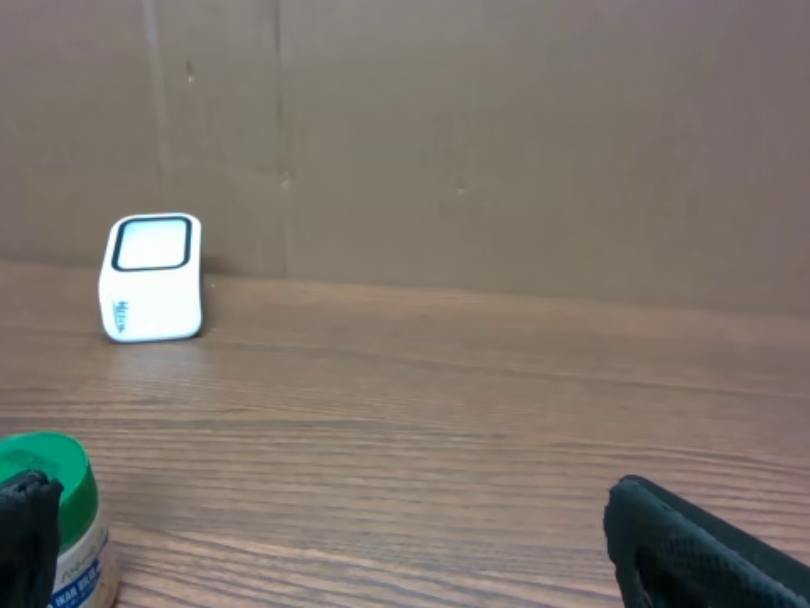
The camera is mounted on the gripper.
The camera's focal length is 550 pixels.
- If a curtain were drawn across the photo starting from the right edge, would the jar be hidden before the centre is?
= no
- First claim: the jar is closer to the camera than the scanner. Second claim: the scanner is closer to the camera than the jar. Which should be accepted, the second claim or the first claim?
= the first claim
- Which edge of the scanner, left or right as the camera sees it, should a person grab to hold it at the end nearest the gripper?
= right
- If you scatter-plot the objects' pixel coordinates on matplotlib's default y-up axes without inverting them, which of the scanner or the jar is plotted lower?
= the scanner
